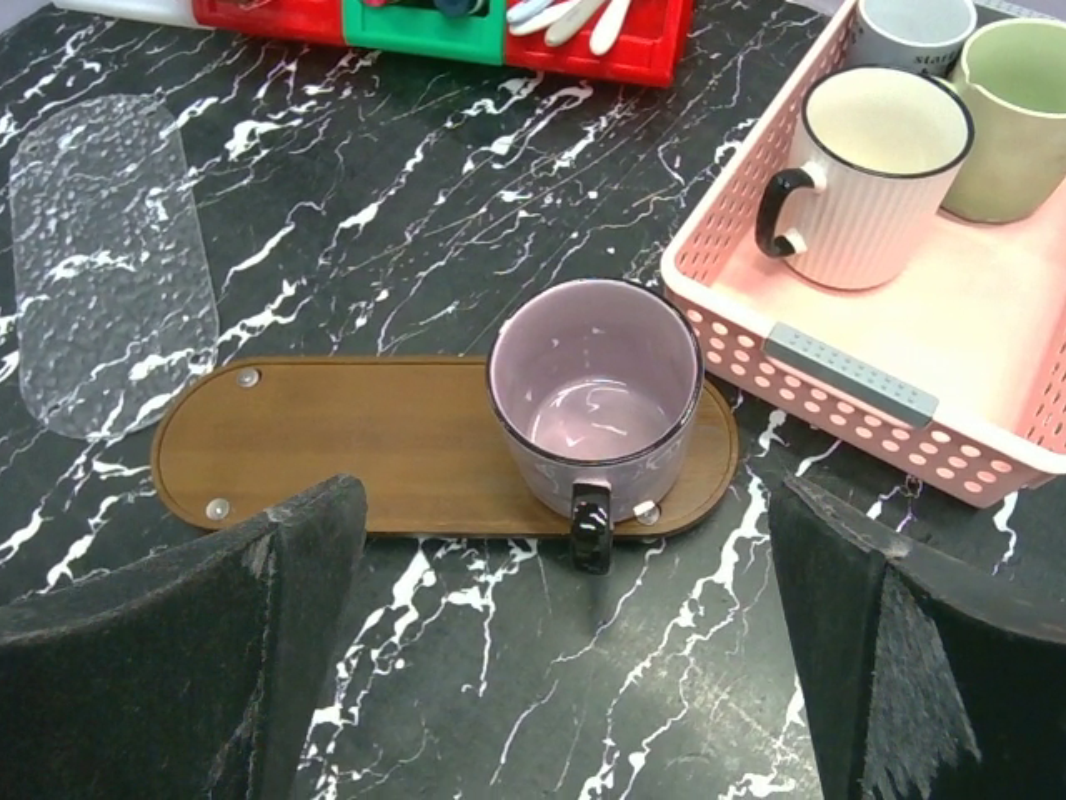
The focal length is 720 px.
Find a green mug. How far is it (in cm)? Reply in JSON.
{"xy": [1038, 79], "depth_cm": 42.2}
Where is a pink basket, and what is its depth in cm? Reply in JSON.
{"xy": [955, 367], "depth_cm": 41.5}
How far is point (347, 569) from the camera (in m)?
0.140
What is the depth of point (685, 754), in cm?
33.2
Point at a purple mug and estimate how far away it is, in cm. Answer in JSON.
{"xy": [597, 359], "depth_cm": 36.2}
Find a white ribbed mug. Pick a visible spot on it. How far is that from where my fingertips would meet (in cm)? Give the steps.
Where the fingertips would meet: at (562, 493), depth ≈ 14.9 cm
White ribbed mug: at (881, 142), depth ≈ 37.4 cm
Forward = object depth - fingertip depth = 37.4 - 14.9 = 22.5 cm
Right of the fingertips ≈ 15.4 cm
Down from the fingertips ≈ -15.5 cm
Distance = sqrt(forward^2 + right^2 + down^2) = sqrt(22.5^2 + 15.4^2 + (-15.5)^2) = 31.4 cm
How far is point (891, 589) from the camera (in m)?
0.089
